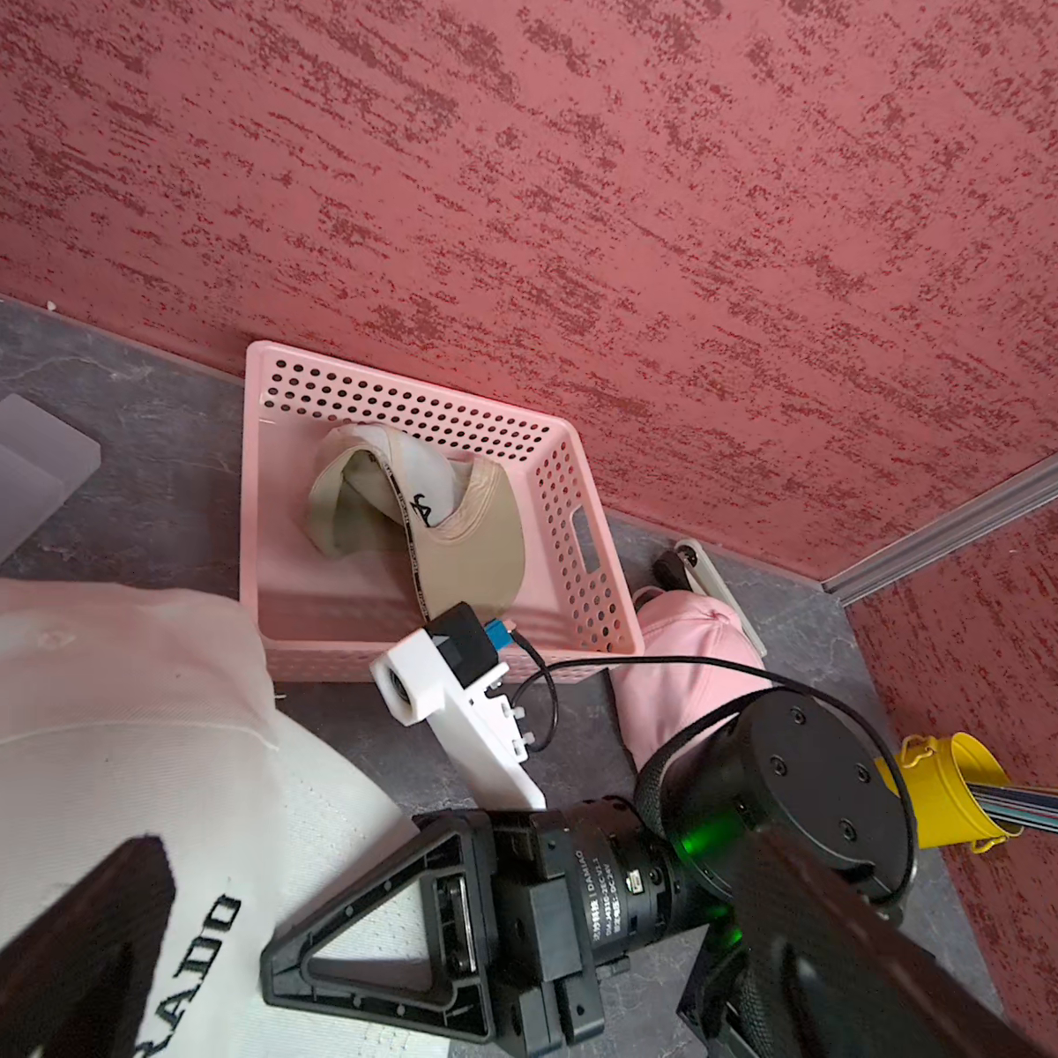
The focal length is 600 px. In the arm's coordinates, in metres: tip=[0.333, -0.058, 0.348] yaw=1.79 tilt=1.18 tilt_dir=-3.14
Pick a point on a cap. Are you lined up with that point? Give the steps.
Cap: at (392, 497)
Where the gripper would land if it went straight down: (179, 970)
Error right in the image ≈ 0.078 m
Error up in the image ≈ 0.297 m
Image right, in the arm's axes = (cos(yaw), sin(yaw)) = (cos(1.79), sin(1.79)) = (-0.217, 0.976)
Image up, in the arm's axes = (-sin(yaw), cos(yaw)) = (-0.976, -0.217)
Move = error right · image right + error up · image up = 0.078 · (-0.217, 0.976) + 0.297 · (-0.976, -0.217) = (-0.307, 0.012) m
Goal = tip + move = (0.333, -0.058) + (-0.307, 0.012) = (0.026, -0.046) m
Length of the move = √((-0.307)² + 0.012²) = 0.307 m
Lined up (within 0.02 m)? 0.307 ≥ 0.02, so no
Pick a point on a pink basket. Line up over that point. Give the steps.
Pink basket: at (310, 597)
Where the gripper would land if it went straight down: (179, 970)
Error right in the image ≈ 0.039 m
Error up in the image ≈ 0.233 m
Image right, in the arm's axes = (cos(yaw), sin(yaw)) = (cos(1.79), sin(1.79)) = (-0.217, 0.976)
Image up, in the arm's axes = (-sin(yaw), cos(yaw)) = (-0.976, -0.217)
Move = error right · image right + error up · image up = 0.039 · (-0.217, 0.976) + 0.233 · (-0.976, -0.217) = (-0.236, -0.012) m
Goal = tip + move = (0.333, -0.058) + (-0.236, -0.012) = (0.097, -0.070) m
Length of the move = √((-0.236)² + (-0.012)²) = 0.236 m
Lined up to begin with (within 0.02 m)? 0.236 ≥ 0.02, so no
